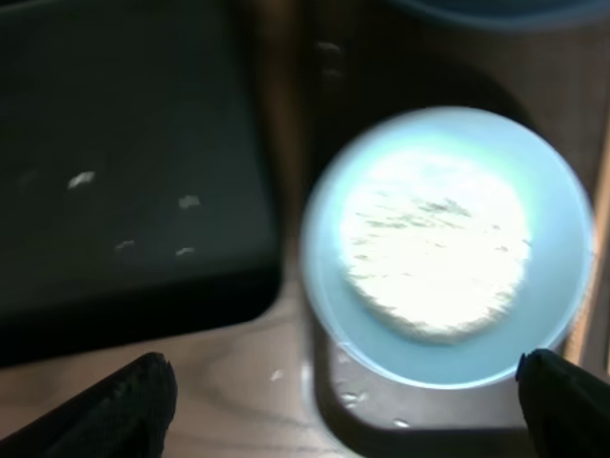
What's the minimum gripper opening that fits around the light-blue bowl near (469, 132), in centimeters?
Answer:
~12.5 centimeters
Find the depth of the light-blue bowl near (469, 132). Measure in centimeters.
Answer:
~19.3 centimeters
